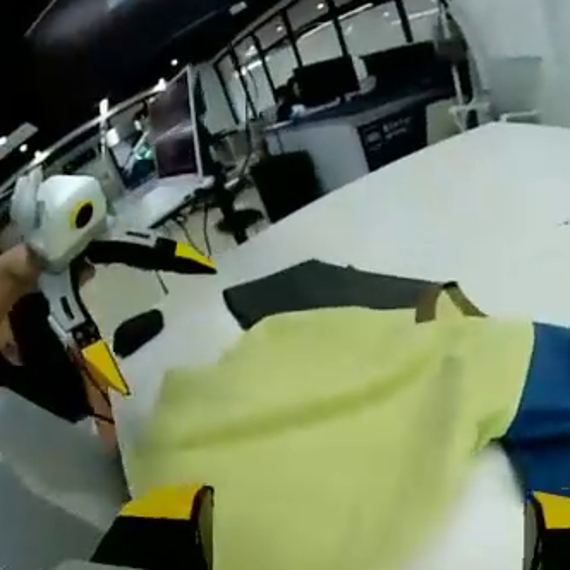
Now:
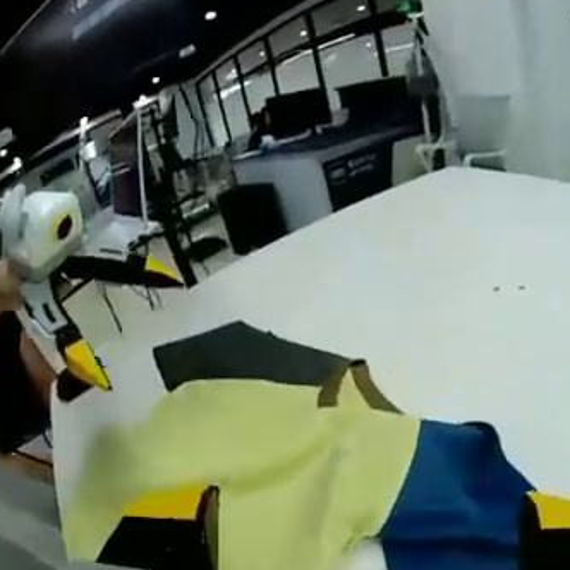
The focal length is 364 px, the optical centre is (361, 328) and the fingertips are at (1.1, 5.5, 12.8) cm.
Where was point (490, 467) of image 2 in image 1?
out of view
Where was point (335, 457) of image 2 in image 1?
[448, 365]
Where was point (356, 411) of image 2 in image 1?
[459, 323]
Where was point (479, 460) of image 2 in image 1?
out of view
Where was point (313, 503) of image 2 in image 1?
[430, 412]
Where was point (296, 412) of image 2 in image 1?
[394, 331]
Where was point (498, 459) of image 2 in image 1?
out of view
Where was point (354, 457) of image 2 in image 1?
[469, 362]
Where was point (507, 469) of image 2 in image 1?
out of view
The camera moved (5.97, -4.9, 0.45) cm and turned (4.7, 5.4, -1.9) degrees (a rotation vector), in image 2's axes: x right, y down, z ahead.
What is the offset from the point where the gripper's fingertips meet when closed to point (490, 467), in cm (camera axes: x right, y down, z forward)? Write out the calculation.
In image 1: out of view, so can't triangulate
Depth ≈ 23.2 cm
Right of the camera ≈ 9.1 cm
Down from the camera ≈ 9.8 cm
From the fingertips = (right, down, depth) - fingertips = (9.1, 9.8, 23.2) - (1.1, 5.5, 12.8) = (8.0, 4.3, 10.4) cm
Is that point where the fingertips would close? no
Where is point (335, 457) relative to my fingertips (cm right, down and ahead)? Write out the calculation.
In image 1: (448, 365)
Lens distortion: small
With the camera's turn undone = (448, 365) rotated by (-4.7, -5.4, 1.9) degrees = (411, 397)
Shift in x = 411 - 335 = 76 px
Pixels from centre = 411 - 361 = 50 px
Depth = (focal length × move right - pixels from centre × move ahead) / shift = (364 × 5.97 - 50 × 0.45) / 76 = (2173.08 - 22.5) / 76 = 2150.58 / 76 = 28.3 cm
Right of the camera ≈ -2.1 cm
Down from the camera ≈ 10.5 cm
From the fingertips = (right, down, depth) - fingertips = (-2.1, 10.5, 28.3) - (1.1, 5.5, 12.8) = (-3.2, 5.0, 15.5) cm
Is that point where the fingertips would close? no
